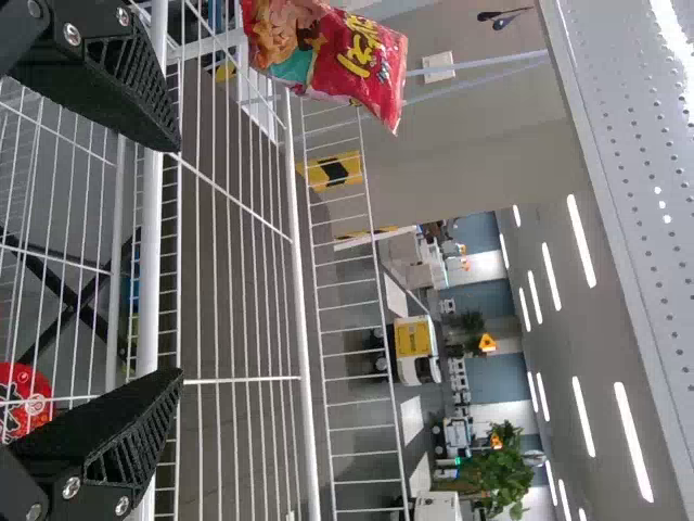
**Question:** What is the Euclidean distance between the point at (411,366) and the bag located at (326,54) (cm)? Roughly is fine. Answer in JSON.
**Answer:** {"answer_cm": 440}

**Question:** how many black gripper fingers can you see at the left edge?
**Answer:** two

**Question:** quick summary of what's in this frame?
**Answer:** A sideways view of a large indoor space with white wire racking up close, a packaged item near the top, and plants and equipment in the background.

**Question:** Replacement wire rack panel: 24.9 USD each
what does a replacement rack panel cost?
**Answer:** 24.9 USD

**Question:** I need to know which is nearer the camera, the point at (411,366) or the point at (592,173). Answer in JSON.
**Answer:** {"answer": "point at (592,173)"}

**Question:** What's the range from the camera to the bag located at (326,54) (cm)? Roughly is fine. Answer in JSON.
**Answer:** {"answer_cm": 48}

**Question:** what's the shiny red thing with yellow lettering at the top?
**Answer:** It's a snack bag.

